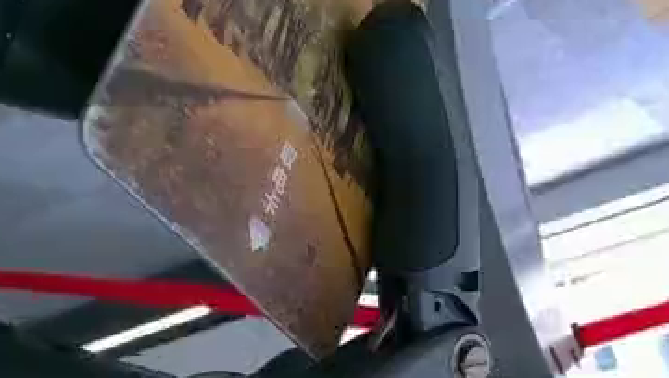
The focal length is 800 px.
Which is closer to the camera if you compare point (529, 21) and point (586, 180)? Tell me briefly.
Going with point (529, 21).
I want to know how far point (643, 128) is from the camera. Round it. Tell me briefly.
About 2.9 m from the camera.
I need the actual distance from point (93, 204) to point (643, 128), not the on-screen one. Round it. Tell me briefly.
It's about 2.0 m.
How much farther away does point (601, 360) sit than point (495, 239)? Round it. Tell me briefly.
Estimated 2.4 m.
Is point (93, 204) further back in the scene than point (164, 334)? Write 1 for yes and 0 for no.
0
